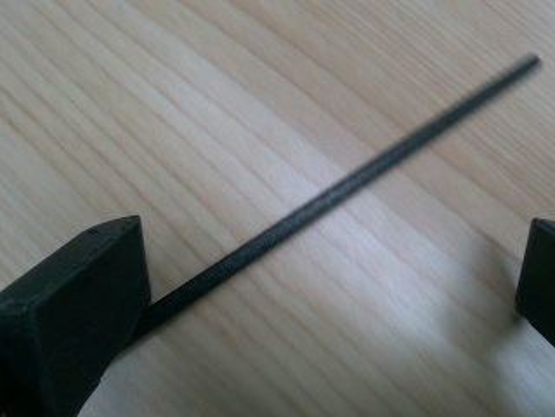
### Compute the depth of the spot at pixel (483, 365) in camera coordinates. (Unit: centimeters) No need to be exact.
About 9 centimeters.

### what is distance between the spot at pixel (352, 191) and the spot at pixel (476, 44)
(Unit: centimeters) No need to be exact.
About 6 centimeters.

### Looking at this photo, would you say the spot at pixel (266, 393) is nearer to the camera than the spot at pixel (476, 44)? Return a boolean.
True

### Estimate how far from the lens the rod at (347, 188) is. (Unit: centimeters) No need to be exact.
About 10 centimeters.

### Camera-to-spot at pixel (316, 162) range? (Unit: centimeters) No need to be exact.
About 11 centimeters.

